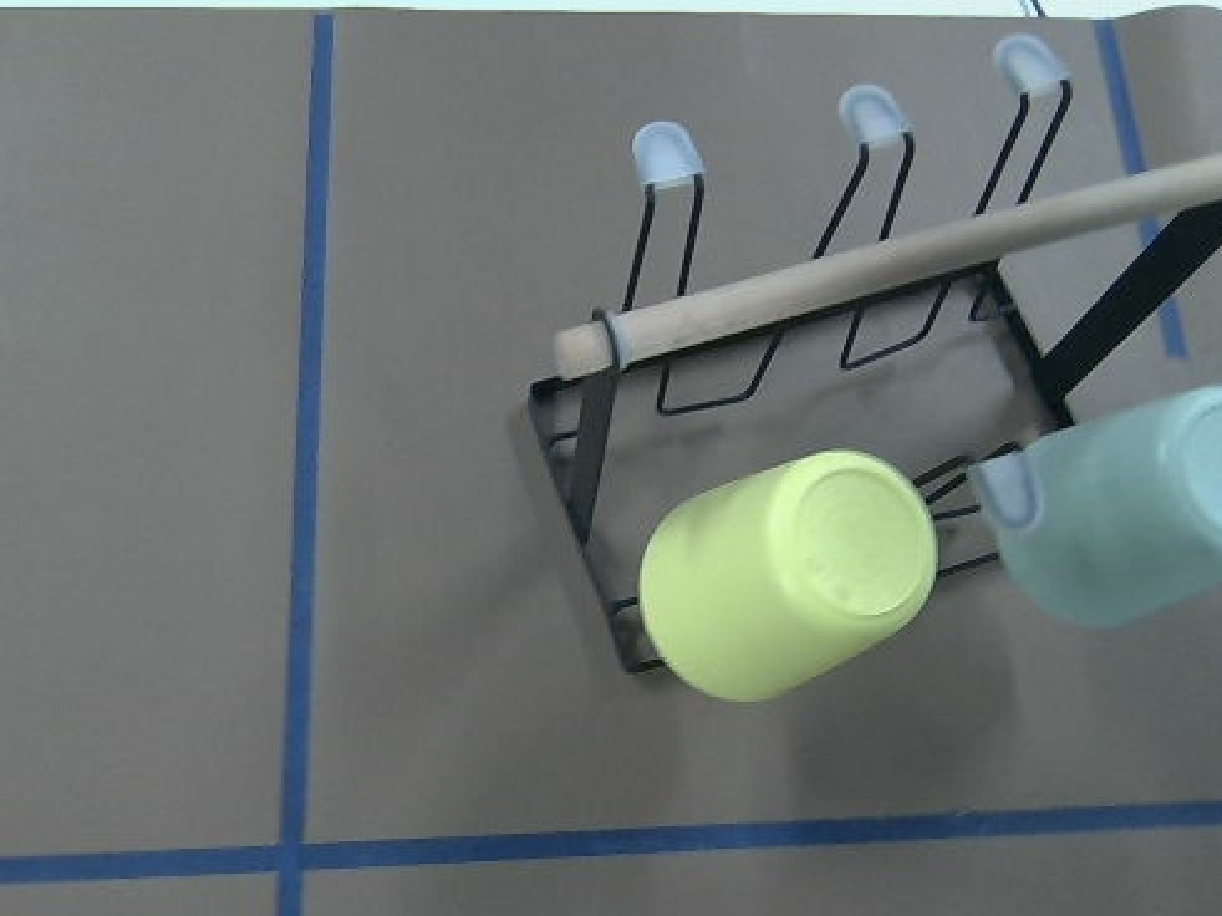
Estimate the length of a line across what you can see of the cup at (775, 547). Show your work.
True size ≈ 6.2 cm
Edges: (742, 481), (834, 666)
Apparent size = √((834 - 742)² + (666 - 481)²) = 207 px
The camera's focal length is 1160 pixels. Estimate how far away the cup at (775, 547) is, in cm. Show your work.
Distance from the camera = focal length × true size / apparent size = 1160 × 6.2 / 207 = 34.7 cm
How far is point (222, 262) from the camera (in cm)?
52.3
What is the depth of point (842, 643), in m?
0.332
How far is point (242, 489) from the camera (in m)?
0.491
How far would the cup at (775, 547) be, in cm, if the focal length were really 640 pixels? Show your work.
Distance from the camera = focal length × true size / apparent size = 640 × 6.2 / 207 = 19.2 cm
